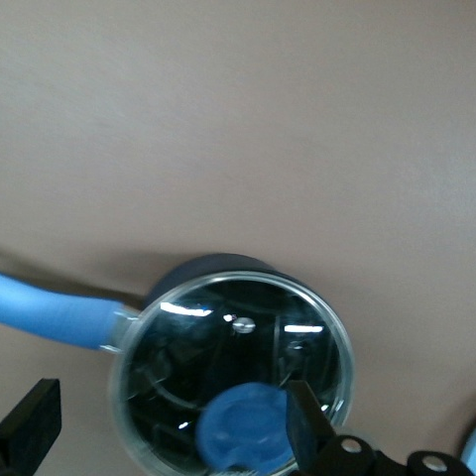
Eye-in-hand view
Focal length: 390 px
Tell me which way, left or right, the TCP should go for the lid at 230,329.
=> Should be right.
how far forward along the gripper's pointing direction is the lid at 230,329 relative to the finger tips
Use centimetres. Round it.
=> 10 centimetres or so.
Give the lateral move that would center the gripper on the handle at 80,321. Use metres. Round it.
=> From here, 0.07 metres left.
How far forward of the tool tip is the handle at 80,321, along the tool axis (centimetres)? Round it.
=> The handle at 80,321: 9 centimetres.
